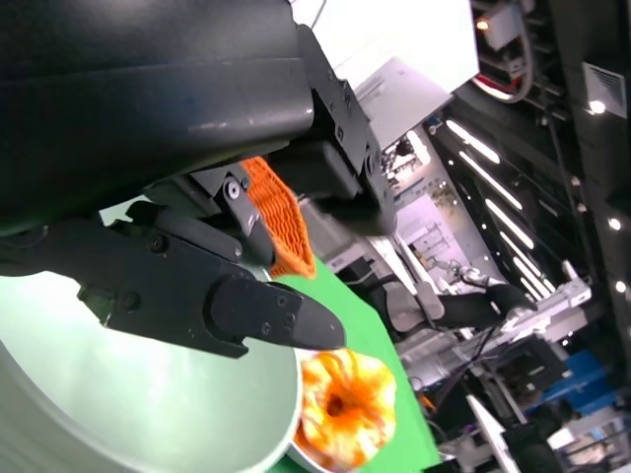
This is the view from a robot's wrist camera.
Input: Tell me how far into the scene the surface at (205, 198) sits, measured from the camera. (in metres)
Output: About 0.13m
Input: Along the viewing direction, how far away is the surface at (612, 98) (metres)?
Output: About 3.21m
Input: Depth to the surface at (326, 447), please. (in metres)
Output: About 0.35m
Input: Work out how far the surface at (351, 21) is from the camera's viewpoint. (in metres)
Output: About 1.94m
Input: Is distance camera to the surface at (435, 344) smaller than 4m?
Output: Yep
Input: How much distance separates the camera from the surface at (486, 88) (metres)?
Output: About 5.04m
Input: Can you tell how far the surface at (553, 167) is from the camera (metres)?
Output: About 4.81m
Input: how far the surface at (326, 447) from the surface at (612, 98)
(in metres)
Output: About 3.99m
